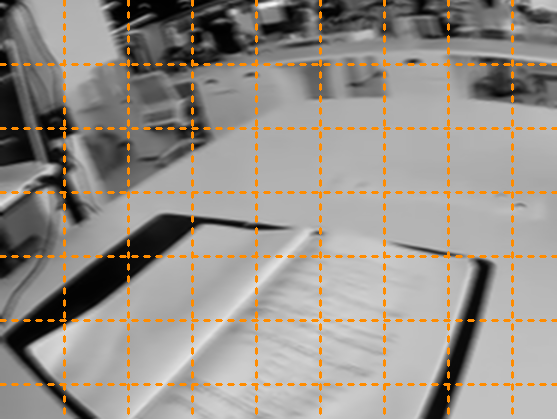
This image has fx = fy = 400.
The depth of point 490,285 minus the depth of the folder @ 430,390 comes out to nine centimetres.
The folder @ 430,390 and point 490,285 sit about fourteen centimetres from each other.
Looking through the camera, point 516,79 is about three hundred sixty-three centimetres away.
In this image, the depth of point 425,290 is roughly thirty-three centimetres.
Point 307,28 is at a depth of five hundred fourteen centimetres.
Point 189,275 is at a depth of forty-three centimetres.
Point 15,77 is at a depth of fifty-two centimetres.
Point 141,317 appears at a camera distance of thirty-eight centimetres.
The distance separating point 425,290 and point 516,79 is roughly four hundred forty-four centimetres.
